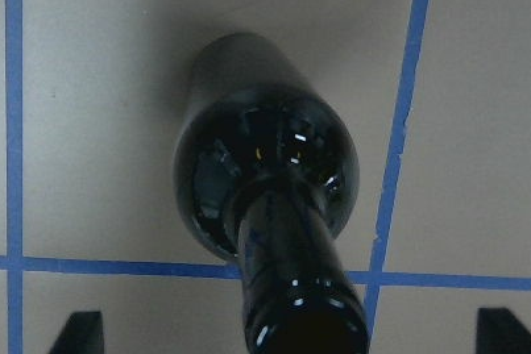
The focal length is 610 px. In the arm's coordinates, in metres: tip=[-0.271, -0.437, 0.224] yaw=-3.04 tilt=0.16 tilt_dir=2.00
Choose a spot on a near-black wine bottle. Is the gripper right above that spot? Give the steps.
Near-black wine bottle: at (265, 171)
Where the gripper would land: (285, 323)
Offset right in the picture ≈ -0.001 m
Offset up in the picture ≈ 0.022 m
Picture right, in the arm's axes = (cos(yaw), sin(yaw)) = (cos(-3.04), sin(-3.04)) = (-0.995, -0.101)
Picture up, in the arm's axes = (-sin(yaw), cos(yaw)) = (0.101, -0.995)
Move = offset right × picture right + offset up × picture up = -0.001 × (-0.995, -0.101) + 0.022 × (0.101, -0.995) = (0.003, -0.022) m
New position = tip + move = (-0.271, -0.437) + (0.003, -0.022) = (-0.268, -0.459) m
Distance to move = √(0.003² + (-0.022)²) = 0.022 m
Lined up (within 0.02 m)? 0.022 ≥ 0.02, so no
